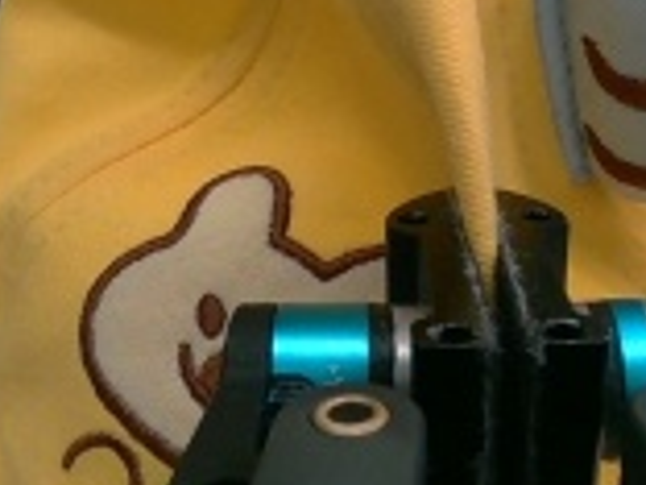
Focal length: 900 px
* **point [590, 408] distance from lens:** 0.083 metres
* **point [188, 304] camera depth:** 0.145 metres
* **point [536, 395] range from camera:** 0.083 metres
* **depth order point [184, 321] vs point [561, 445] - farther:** point [184, 321]
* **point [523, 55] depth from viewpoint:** 0.157 metres
